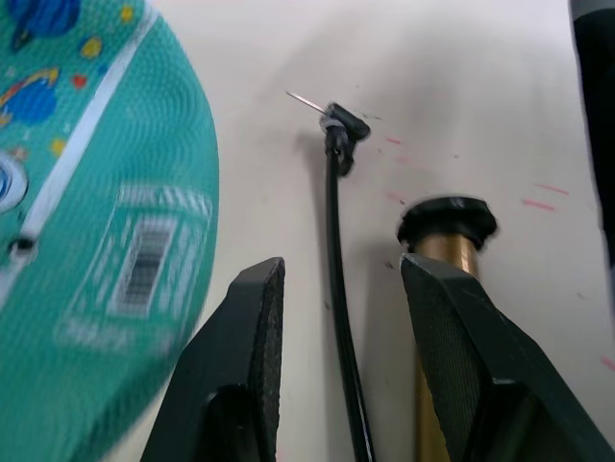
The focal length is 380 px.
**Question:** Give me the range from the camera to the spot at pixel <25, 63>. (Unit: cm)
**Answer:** Approximately 12.0 centimeters

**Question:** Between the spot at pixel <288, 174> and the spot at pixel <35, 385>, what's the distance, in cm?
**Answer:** Approximately 16.2 centimeters

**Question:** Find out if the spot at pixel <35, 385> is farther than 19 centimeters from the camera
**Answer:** No

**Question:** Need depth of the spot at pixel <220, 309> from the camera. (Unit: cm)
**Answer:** Approximately 7.3 centimeters

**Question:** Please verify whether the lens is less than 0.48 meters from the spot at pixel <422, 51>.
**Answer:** Yes

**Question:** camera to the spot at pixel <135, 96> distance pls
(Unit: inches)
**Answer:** Approximately 5.2 inches

